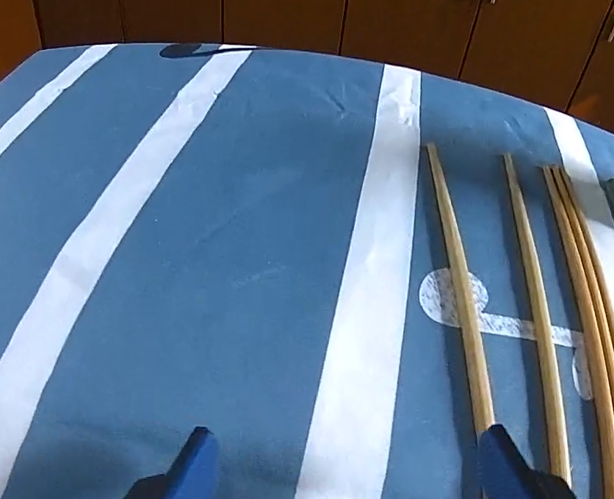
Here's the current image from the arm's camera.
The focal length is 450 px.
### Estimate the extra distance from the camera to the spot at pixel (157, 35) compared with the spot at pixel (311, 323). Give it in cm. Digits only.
117.8

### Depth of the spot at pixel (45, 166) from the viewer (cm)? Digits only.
23.4

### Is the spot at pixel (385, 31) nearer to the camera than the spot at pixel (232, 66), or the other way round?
spot at pixel (232, 66)

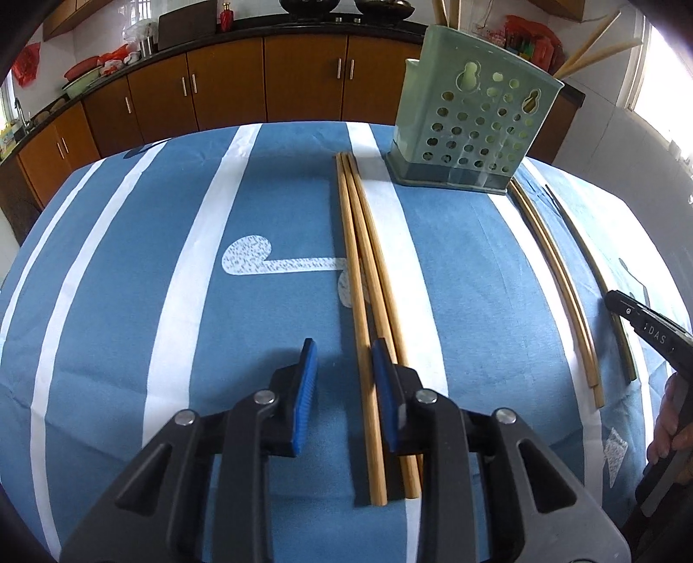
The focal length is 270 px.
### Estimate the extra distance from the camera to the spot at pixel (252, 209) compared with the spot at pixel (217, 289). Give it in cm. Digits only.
4.0

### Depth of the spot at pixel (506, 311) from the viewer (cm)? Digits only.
15.0

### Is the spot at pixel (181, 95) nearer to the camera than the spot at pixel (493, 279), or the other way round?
spot at pixel (493, 279)

